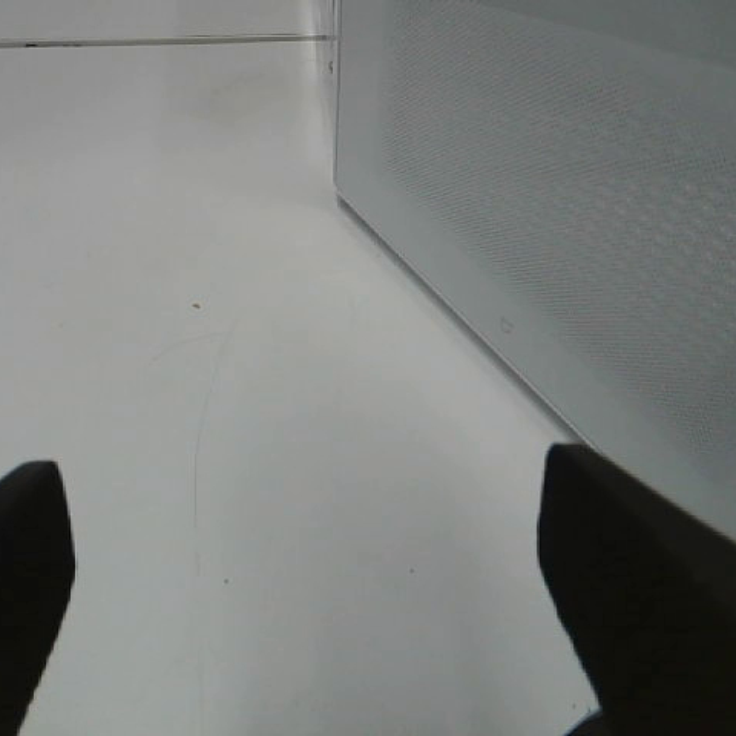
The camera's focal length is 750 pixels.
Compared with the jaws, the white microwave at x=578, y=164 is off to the right.
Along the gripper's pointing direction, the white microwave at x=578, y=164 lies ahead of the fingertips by 23.9 centimeters.
